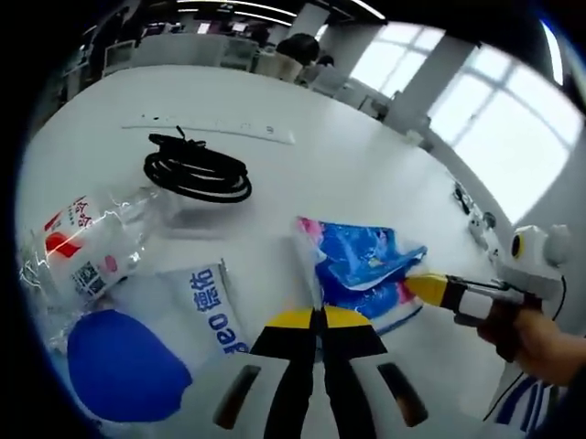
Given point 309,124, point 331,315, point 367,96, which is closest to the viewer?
point 331,315

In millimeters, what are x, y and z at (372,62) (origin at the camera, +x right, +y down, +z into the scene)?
(1190, -3194, 2703)

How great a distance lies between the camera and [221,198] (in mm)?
131

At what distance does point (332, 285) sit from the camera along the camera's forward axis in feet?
0.402

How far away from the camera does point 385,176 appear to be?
1.253 ft

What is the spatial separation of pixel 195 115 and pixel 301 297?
31.2cm

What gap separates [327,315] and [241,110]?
14.59 inches

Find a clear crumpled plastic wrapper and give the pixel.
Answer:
[87, 261]

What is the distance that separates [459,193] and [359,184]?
30.51 inches

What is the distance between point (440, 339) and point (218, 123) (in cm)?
43.7

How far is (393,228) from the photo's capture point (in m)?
0.267

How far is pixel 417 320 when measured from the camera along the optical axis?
177mm

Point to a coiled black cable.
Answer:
(195, 174)

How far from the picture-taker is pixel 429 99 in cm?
185.2

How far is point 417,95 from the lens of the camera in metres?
2.018

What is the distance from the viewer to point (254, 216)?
6.85 inches

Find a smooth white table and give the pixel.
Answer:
(348,174)

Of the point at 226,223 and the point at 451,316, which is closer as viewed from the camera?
the point at 226,223

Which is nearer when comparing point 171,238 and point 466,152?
point 171,238

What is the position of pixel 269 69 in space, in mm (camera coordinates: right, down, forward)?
(-513, -1881, 1773)
